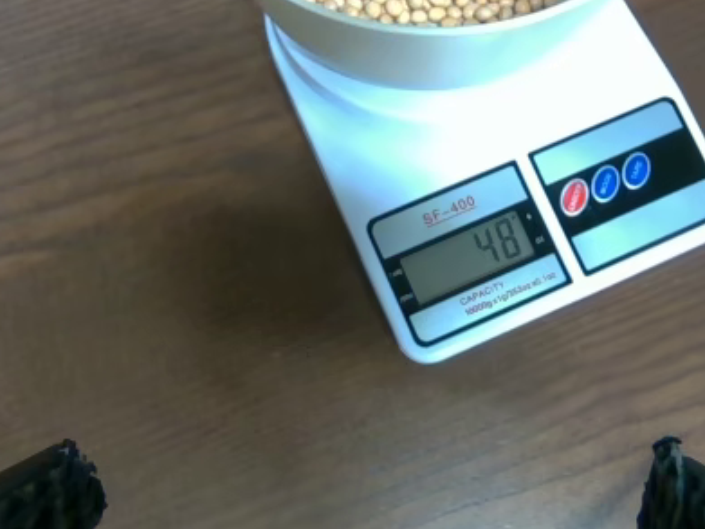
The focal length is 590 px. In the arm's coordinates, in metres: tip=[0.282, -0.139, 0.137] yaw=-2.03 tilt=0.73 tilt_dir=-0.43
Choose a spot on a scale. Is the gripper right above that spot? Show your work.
Scale: pixel (523, 186)
Where the gripper would land: (378, 462)
Gap right in the image ≈ 0.059 m
Gap up in the image ≈ 0.108 m
Image right, in the arm's axes = (cos(yaw), sin(yaw)) = (cos(-2.03), sin(-2.03)) = (-0.443, -0.896)
Image up, in the arm's axes = (-sin(yaw), cos(yaw)) = (0.896, -0.443)
Move = gap right * image right + gap up * image up = 0.059 * (-0.443, -0.896) + 0.108 * (0.896, -0.443) = (0.071, -0.101) m
Goal = tip + move = (0.282, -0.139) + (0.071, -0.101) = (0.353, -0.240) m
Distance to move = sqrt(0.071^2 + (-0.101)^2) = 0.123 m
Lined up (within 0.02 m)? 0.123 >= 0.02, so no
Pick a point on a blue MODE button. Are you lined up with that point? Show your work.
Blue MODE button: pixel (635, 170)
Where the gripper would land: (378, 462)
Gap right in the image ≈ 0.106 m
Gap up in the image ≈ 0.116 m
Image right, in the arm's axes = (cos(yaw), sin(yaw)) = (cos(-2.03), sin(-2.03)) = (-0.443, -0.896)
Image up, in the arm's axes = (-sin(yaw), cos(yaw)) = (0.896, -0.443)
Move = gap right * image right + gap up * image up = 0.106 * (-0.443, -0.896) + 0.116 * (0.896, -0.443) = (0.057, -0.146) m
Goal = tip + move = (0.282, -0.139) + (0.057, -0.146) = (0.339, -0.285) m
Distance to move = sqrt(0.057^2 + (-0.146)^2) = 0.157 m
Lined up (within 0.02 m)? 0.157 >= 0.02, so no
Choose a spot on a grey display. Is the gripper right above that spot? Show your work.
Grey display: pixel (487, 246)
Where the gripper would land: (378, 462)
Gap right in the image ≈ 0.044 m
Gap up in the image ≈ 0.083 m
Image right, in the arm's axes = (cos(yaw), sin(yaw)) = (cos(-2.03), sin(-2.03)) = (-0.443, -0.896)
Image up, in the arm's axes = (-sin(yaw), cos(yaw)) = (0.896, -0.443)
Move = gap right * image right + gap up * image up = 0.044 * (-0.443, -0.896) + 0.083 * (0.896, -0.443) = (0.055, -0.076) m
Goal = tip + move = (0.282, -0.139) + (0.055, -0.076) = (0.337, -0.215) m
Distance to move = sqrt(0.055^2 + (-0.076)^2) = 0.094 m
Lined up (within 0.02 m)? 0.094 >= 0.02, so no
